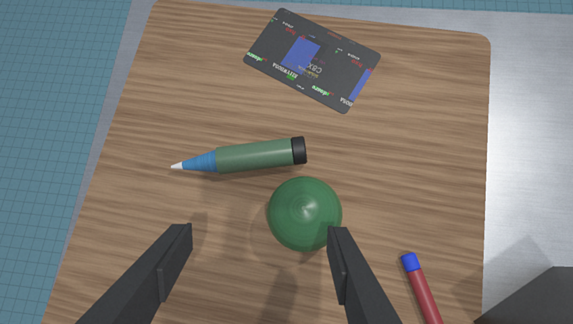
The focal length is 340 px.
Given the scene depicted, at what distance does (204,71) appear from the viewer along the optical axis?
0.805ft

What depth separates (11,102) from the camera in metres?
1.022

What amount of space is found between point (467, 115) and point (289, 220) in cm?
14.3

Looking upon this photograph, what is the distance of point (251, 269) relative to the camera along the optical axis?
0.205 meters

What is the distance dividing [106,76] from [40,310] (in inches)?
26.16

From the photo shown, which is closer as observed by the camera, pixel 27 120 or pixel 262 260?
pixel 262 260

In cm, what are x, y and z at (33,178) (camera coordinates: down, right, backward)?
(4.7, -71.4, -94.8)

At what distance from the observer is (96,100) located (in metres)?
1.004

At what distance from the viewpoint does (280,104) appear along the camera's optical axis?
23.4 centimetres

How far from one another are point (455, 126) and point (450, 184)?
4.0 cm

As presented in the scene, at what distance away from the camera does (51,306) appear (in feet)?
0.678

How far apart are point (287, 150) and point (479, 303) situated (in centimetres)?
14.1

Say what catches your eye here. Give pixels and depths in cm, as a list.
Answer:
- ball (303,213): 17.0 cm
- card (312,59): 24.1 cm
- marker (249,156): 20.6 cm

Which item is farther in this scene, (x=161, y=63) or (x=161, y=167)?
(x=161, y=63)

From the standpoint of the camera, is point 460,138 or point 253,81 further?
point 253,81

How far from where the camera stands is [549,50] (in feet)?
0.767

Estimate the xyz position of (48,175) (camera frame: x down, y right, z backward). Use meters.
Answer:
(0.039, -0.671, -0.947)

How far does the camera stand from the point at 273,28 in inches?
9.87
